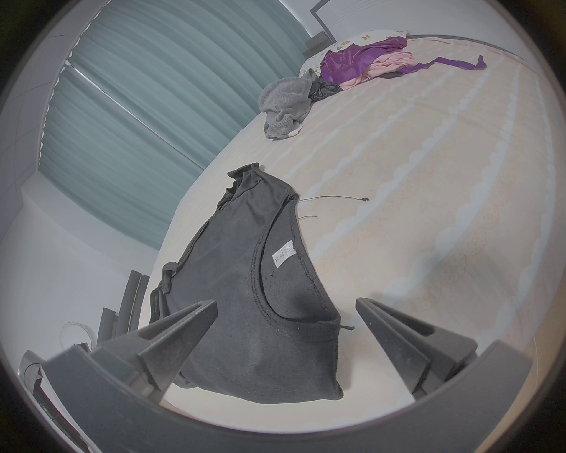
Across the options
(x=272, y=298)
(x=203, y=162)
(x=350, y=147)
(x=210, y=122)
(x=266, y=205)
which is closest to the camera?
(x=272, y=298)

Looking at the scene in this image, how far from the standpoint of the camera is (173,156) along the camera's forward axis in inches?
50.73

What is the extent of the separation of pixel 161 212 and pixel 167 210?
10.5 cm

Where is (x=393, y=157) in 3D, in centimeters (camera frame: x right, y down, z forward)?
(12.8, -8.0, 14.4)

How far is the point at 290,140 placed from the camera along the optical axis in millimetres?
328

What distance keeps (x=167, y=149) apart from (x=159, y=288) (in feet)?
4.87

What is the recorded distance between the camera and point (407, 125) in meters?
0.15

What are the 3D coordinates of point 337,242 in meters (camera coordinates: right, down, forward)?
(0.054, 0.015, 0.145)

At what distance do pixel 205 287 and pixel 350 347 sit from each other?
0.25 metres

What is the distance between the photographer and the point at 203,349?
17.5cm

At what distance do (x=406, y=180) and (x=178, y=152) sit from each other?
1.81 m

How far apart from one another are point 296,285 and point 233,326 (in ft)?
0.33

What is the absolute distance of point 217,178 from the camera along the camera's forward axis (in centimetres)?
60.8

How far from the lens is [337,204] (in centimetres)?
16.6

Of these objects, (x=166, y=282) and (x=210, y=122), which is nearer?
(x=166, y=282)

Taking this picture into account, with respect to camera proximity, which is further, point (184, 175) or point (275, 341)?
point (184, 175)

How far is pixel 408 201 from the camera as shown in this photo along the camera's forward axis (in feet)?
0.38

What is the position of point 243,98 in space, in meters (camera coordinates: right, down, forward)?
(-0.357, -1.181, 1.122)

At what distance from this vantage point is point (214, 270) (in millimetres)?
257

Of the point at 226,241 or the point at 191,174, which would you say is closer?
the point at 226,241

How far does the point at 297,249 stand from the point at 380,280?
3.54 inches

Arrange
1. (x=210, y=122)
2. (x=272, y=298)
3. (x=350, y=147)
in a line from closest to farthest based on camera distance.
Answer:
(x=272, y=298)
(x=350, y=147)
(x=210, y=122)

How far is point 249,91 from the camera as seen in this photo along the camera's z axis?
1.09 meters
